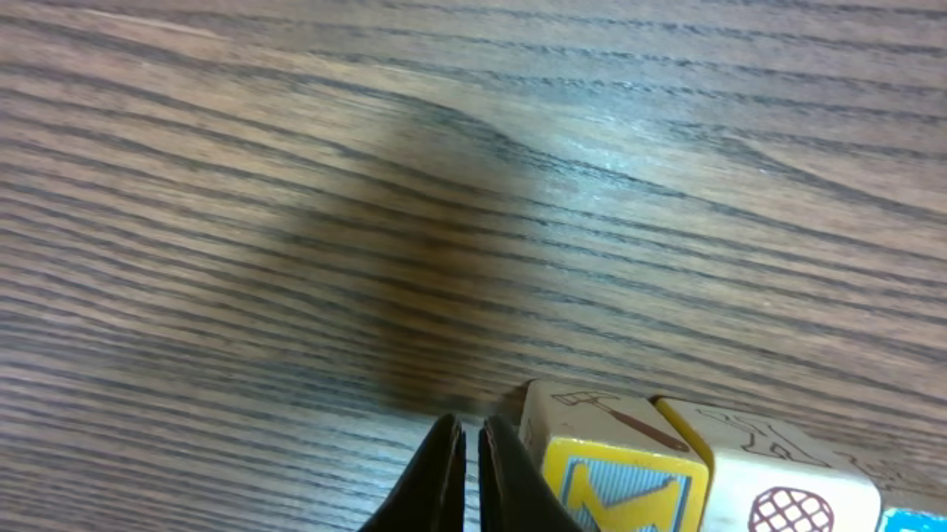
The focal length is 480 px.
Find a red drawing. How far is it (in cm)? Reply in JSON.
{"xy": [790, 509], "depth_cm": 8.5}
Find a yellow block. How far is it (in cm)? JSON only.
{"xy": [637, 488], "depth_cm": 8.4}
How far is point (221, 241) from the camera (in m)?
0.11
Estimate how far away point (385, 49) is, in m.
0.11
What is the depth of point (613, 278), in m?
0.11
